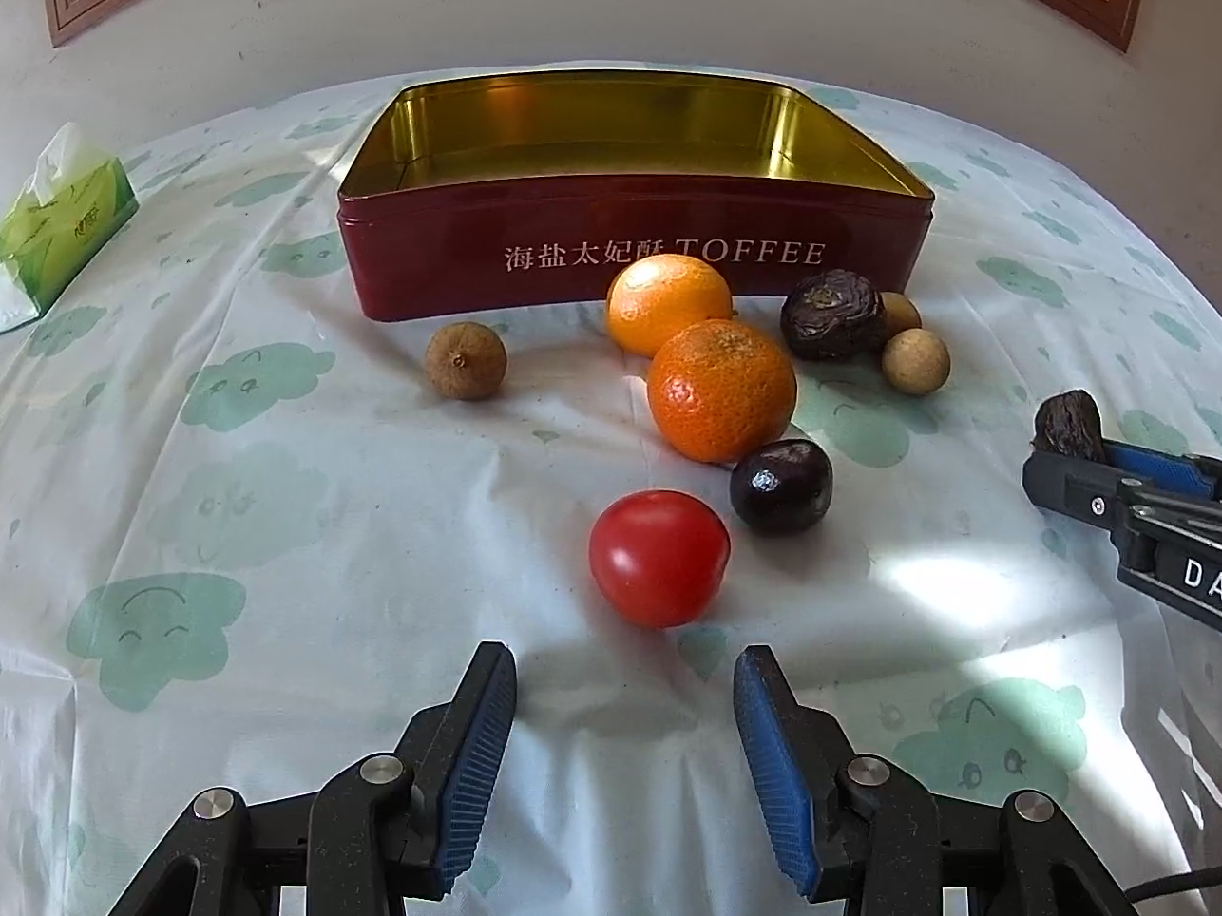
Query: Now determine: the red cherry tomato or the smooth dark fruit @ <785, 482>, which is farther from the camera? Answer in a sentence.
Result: The more distant is the smooth dark fruit.
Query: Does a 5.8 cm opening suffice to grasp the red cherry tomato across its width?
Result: yes
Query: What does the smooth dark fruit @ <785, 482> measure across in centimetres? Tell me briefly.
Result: 2.7 cm or so.
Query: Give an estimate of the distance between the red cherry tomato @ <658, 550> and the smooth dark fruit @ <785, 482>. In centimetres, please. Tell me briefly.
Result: 4.2 cm or so.
